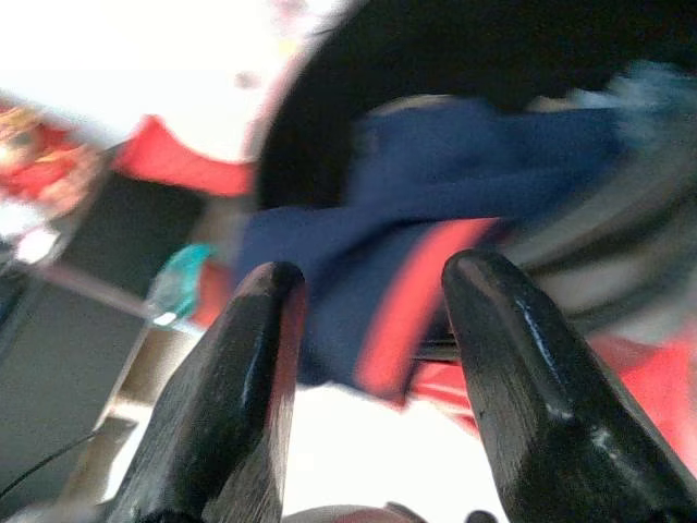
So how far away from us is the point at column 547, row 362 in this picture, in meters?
roughly 0.062 meters
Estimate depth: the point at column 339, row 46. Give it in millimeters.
roughly 339 millimeters
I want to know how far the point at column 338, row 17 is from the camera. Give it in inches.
roughly 12.9 inches
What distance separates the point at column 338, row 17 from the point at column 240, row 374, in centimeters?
roughly 33.1 centimeters
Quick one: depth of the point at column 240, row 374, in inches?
roughly 2.4 inches
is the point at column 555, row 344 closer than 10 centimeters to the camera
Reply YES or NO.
YES
